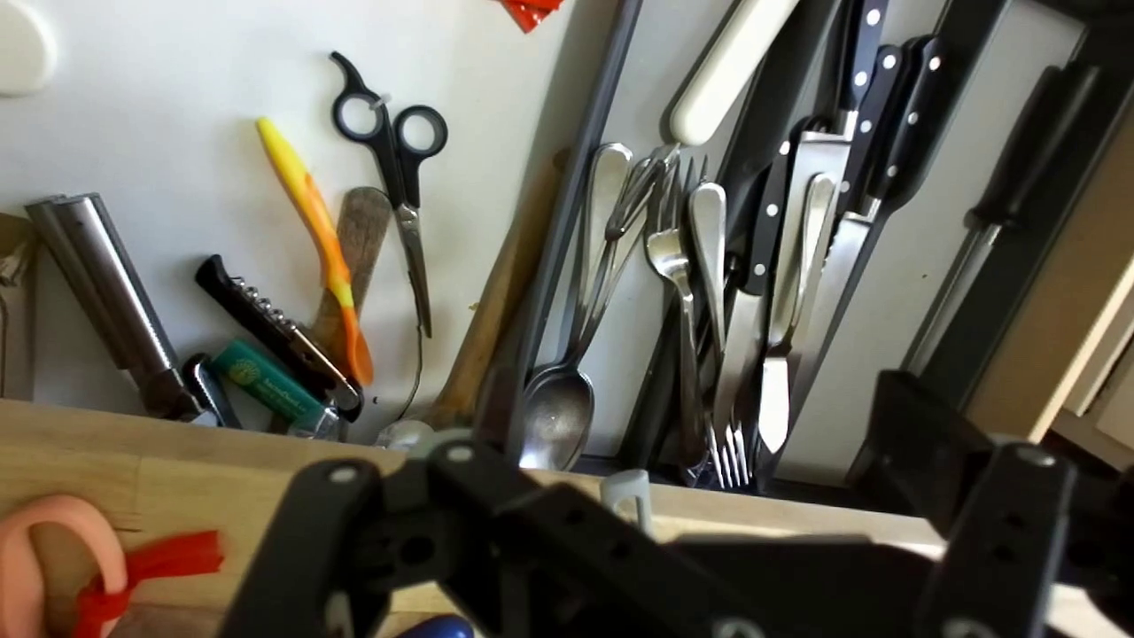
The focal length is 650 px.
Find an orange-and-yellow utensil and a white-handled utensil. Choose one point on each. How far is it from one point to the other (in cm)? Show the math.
Orange-and-yellow utensil: at (310, 208), depth ≈ 36.6 cm
White-handled utensil: at (731, 75), depth ≈ 36.7 cm
Offset across the image ≈ 24.9 cm
Depth offset = 36.7 − 36.6 = 0.1 cm
Straight-line distance = √(offset across the image² + depth offset²) = √(24.9² + 0.1²) = 24.9 cm
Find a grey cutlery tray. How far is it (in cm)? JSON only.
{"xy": [579, 159], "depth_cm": 37.1}
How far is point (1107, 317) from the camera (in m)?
0.393
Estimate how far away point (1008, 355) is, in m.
0.447
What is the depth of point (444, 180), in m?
0.386
